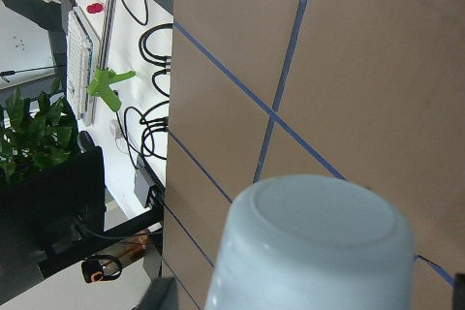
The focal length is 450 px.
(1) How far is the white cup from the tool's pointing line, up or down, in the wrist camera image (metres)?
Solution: Up: 0.009 metres
